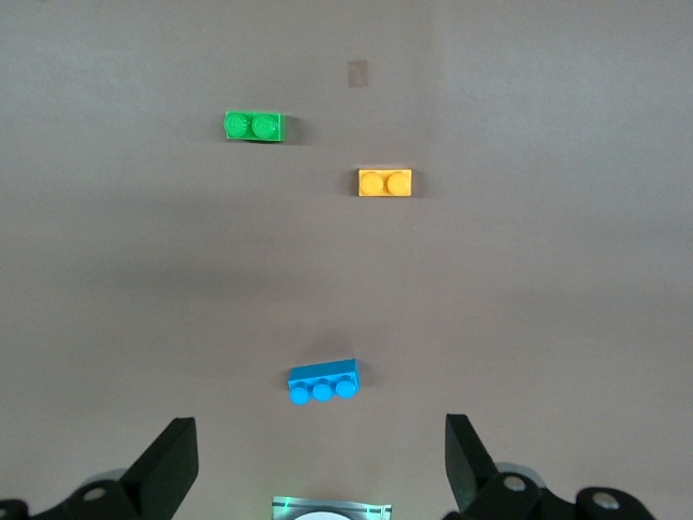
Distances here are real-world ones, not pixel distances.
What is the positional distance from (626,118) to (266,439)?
2.176 feet

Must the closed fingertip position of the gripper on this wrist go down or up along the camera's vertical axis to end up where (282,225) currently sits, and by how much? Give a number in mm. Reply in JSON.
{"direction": "up", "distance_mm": 113}

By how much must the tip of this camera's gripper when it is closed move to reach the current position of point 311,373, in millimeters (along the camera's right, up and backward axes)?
(-44, -91, -429)

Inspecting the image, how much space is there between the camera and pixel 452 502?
67.8cm

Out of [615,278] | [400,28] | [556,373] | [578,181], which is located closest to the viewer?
[400,28]

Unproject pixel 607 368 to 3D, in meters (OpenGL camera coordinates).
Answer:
(0.373, -0.150, -0.601)

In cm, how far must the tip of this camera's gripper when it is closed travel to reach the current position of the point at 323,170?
41.2

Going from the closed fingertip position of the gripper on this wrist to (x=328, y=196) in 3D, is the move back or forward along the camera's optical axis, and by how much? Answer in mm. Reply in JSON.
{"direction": "forward", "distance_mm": 378}

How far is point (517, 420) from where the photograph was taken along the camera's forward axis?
0.630 metres

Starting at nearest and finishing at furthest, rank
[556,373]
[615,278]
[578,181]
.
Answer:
[578,181], [615,278], [556,373]

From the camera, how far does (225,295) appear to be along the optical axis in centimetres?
58.4

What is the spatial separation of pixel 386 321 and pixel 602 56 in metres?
0.418

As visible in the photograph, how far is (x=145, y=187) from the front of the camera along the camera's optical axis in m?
0.544

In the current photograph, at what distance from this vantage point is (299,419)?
639mm

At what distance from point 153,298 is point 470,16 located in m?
0.543

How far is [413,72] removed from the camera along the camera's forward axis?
0.497m

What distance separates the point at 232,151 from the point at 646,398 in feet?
2.239

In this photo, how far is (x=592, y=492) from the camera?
0.101m

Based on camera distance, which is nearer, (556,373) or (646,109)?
(646,109)

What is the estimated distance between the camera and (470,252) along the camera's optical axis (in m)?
0.558

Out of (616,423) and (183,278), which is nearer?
(183,278)

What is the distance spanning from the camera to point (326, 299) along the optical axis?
1.910 ft

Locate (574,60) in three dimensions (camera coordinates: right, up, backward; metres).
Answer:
(0.264, 0.240, -0.489)

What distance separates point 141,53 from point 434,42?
34.9 cm

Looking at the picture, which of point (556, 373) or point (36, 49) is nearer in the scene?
point (36, 49)

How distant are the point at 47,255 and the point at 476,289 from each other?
59.2 centimetres

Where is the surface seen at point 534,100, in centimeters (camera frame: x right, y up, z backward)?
(22.3, 19.8, -50.3)
